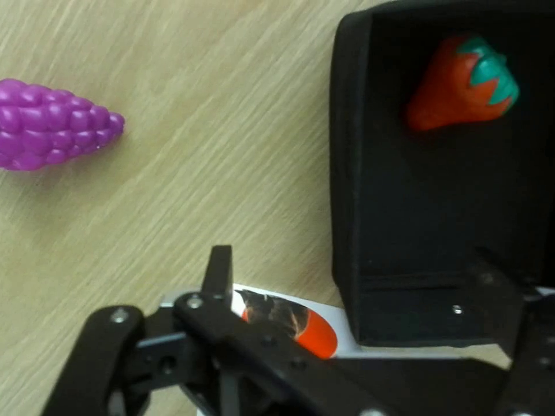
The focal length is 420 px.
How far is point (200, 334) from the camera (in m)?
0.10
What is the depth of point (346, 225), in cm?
21.8
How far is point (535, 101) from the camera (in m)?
0.24
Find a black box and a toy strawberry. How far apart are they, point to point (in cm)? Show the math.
Black box: at (516, 185), depth ≈ 25.5 cm
Toy strawberry: at (467, 91), depth ≈ 19.3 cm
Offset across the image ≈ 7.0 cm
Depth offset = 25.5 - 19.3 = 6.2 cm
Distance = √(offset across the image² + depth offset²) = √(7.0² + 6.2²) = 9.4 cm
